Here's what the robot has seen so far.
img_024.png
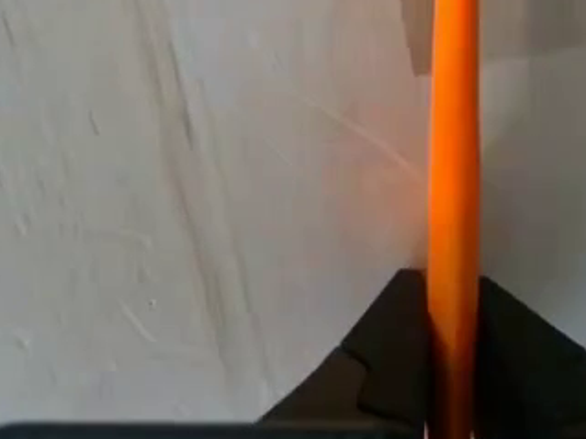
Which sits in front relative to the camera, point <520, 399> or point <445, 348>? point <520, 399>
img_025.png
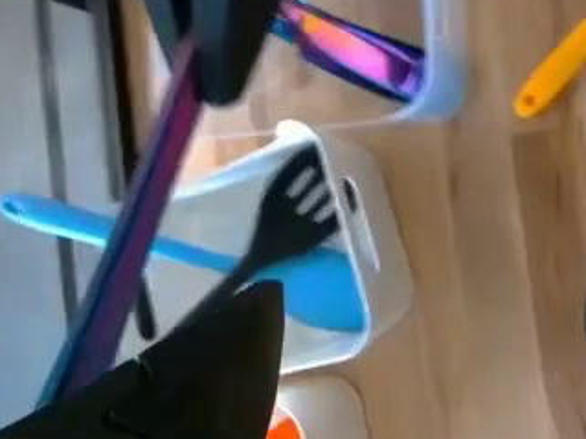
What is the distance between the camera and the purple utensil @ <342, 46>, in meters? 0.356
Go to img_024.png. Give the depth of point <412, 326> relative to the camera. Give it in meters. 0.082
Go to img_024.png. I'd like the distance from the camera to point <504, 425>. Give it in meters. 0.068
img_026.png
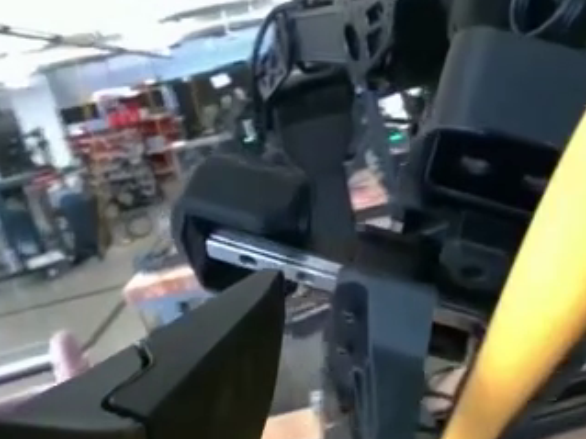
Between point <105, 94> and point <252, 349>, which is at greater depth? point <105, 94>
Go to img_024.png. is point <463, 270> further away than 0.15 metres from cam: no
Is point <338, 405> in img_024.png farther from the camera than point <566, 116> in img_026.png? no
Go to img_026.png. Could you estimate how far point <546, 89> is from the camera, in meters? 0.151
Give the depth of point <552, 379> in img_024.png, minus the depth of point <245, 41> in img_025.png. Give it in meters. -0.089
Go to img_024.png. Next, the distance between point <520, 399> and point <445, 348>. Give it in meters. 0.022
